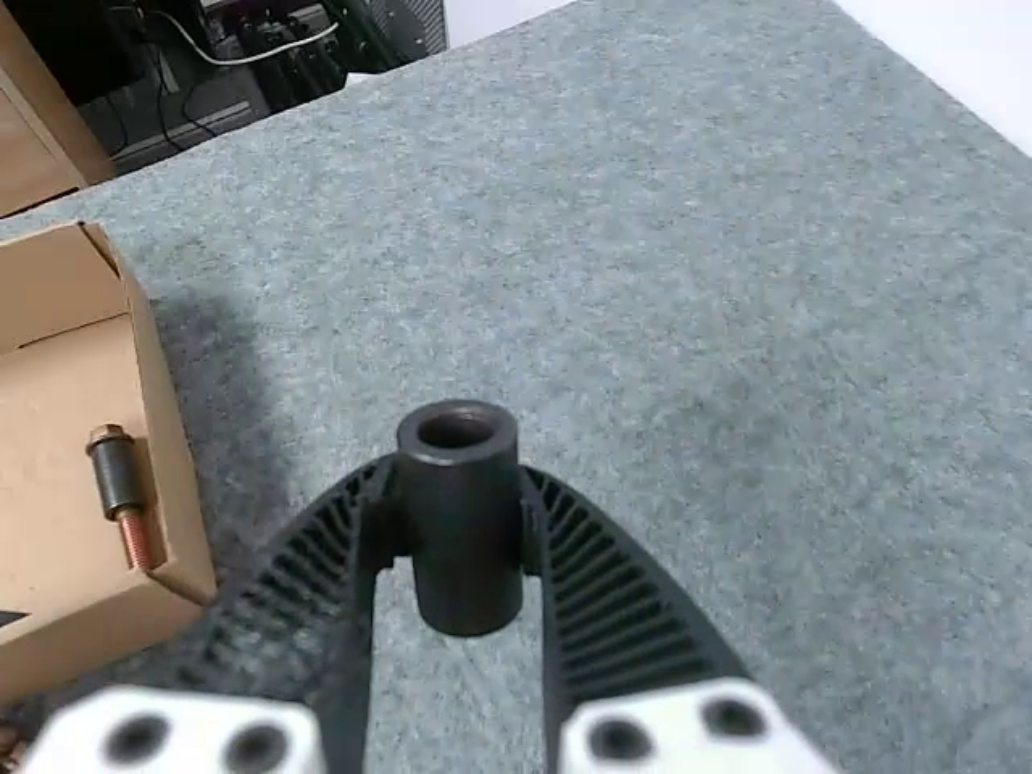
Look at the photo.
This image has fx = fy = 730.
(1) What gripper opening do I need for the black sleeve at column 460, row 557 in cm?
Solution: about 2.0 centimeters
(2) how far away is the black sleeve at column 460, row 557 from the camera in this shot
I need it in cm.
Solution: about 12.5 centimeters
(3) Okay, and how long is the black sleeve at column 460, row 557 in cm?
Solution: about 4.3 centimeters
